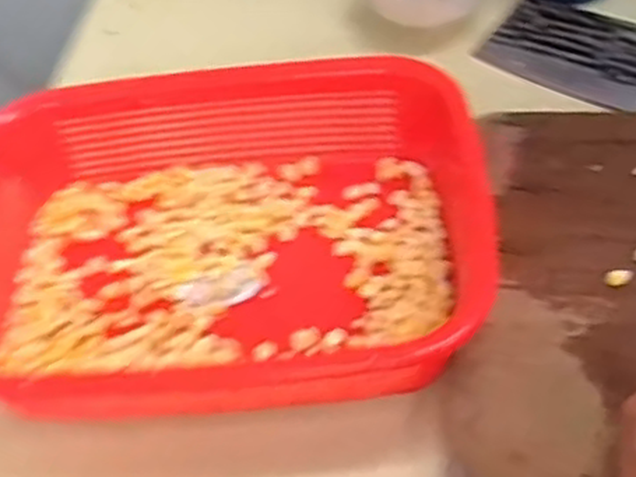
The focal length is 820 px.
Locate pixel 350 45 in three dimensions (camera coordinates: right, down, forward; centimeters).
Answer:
(2.9, -17.3, 72.5)

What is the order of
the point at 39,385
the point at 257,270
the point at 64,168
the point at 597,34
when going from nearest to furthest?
1. the point at 39,385
2. the point at 257,270
3. the point at 64,168
4. the point at 597,34

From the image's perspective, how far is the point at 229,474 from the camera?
467 millimetres

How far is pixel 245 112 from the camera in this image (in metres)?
0.572

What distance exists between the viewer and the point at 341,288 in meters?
0.519

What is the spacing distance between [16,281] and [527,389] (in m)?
0.343

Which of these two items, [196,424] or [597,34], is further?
[597,34]

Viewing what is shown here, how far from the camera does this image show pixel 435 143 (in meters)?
0.571

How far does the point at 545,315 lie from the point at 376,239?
123 mm

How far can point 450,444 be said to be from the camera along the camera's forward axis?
43.5 cm

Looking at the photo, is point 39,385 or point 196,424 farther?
point 196,424

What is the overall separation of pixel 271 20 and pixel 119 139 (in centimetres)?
21.0

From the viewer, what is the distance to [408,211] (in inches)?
21.82

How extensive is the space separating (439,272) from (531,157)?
105 mm

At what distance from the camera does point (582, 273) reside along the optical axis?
48.2 cm

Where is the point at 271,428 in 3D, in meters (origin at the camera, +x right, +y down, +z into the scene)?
(-0.026, 0.109, 0.475)

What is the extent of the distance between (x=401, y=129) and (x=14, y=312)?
290 millimetres

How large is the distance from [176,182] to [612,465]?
1.149 feet

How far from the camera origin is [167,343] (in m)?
0.509

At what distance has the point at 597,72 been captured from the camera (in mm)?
622

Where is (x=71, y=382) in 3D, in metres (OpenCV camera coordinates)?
(-0.126, 0.073, 0.422)

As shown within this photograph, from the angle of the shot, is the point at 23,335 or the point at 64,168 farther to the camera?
the point at 64,168

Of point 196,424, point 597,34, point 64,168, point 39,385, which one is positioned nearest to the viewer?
point 39,385
